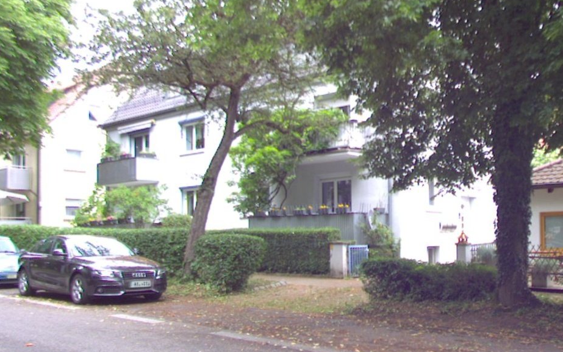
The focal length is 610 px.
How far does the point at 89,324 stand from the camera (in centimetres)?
1026

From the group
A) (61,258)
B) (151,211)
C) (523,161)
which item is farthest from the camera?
(151,211)

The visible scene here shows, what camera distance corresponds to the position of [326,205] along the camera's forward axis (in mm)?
22791

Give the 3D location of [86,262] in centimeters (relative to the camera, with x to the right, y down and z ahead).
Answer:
(-403, 178, 1358)

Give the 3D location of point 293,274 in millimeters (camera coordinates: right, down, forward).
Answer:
(407, 3011, 19064)

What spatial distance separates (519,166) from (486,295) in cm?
229

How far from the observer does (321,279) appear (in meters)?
18.0

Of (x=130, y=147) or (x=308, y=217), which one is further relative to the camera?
(x=130, y=147)

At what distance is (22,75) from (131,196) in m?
6.25

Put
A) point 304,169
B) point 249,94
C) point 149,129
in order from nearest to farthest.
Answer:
point 249,94
point 304,169
point 149,129

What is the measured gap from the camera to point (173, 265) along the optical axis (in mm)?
15757

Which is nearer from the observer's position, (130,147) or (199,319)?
(199,319)

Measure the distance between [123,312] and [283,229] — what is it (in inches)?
375

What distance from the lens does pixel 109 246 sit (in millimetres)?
14652

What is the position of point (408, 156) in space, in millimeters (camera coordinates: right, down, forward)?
(2634, -394, 12325)

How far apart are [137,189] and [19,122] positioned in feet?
18.6

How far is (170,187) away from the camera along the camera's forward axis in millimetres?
28881

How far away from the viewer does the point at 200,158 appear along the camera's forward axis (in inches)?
1077

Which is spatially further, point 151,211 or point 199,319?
point 151,211

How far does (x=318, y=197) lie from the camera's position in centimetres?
2260

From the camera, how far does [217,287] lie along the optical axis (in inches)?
564

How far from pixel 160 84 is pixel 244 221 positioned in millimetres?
7937

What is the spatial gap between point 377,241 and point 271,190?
6091 mm
